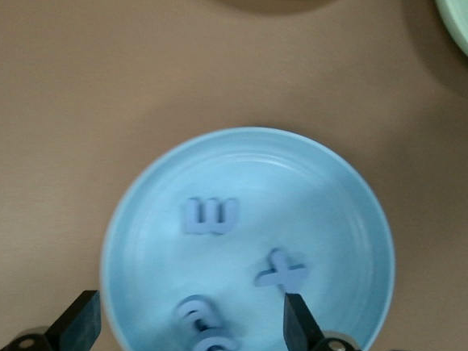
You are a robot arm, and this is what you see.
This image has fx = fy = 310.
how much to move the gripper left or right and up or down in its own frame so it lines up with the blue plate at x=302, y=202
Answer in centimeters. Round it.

It's 8 cm to the right and 5 cm up in the gripper's frame.

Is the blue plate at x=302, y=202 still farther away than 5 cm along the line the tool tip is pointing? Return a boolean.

true

